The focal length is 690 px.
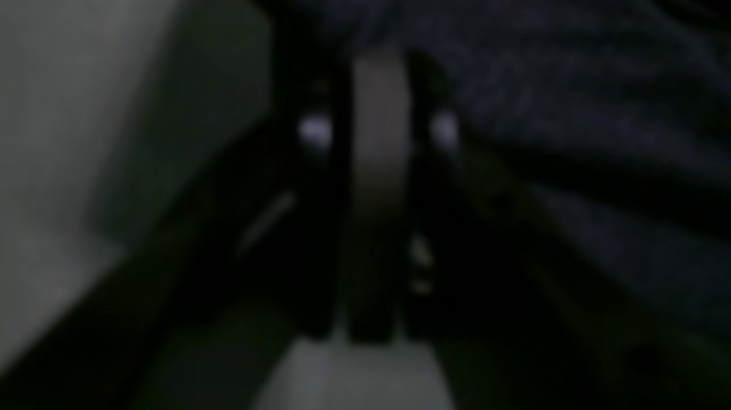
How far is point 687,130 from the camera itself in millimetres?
163

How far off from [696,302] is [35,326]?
149 mm

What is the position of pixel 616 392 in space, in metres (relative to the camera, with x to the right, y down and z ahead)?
(0.021, 0.016, 0.060)

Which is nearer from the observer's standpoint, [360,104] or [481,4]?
[360,104]

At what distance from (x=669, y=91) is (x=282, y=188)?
109 mm

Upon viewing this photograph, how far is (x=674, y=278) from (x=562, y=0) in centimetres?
7.1

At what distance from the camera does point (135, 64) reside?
0.489ft

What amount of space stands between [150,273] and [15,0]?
101mm

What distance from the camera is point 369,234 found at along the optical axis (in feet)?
0.334

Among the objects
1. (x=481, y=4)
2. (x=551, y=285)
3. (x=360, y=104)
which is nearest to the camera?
(x=551, y=285)

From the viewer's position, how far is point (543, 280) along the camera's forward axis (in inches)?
2.89

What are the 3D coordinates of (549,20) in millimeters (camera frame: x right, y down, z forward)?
(42, -42, 154)

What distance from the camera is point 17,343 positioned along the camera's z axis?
147mm

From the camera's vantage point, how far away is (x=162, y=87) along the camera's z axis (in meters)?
0.150

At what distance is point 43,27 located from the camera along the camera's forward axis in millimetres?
145

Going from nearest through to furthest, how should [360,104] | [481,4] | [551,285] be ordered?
[551,285], [360,104], [481,4]

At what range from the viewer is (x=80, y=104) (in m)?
0.147

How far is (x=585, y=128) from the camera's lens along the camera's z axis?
0.156 meters

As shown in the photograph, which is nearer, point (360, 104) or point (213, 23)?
point (360, 104)

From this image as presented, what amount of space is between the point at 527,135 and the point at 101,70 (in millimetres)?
95

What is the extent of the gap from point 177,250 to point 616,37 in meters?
0.120

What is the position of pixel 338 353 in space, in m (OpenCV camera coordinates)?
(-0.006, 0.033, 0.160)
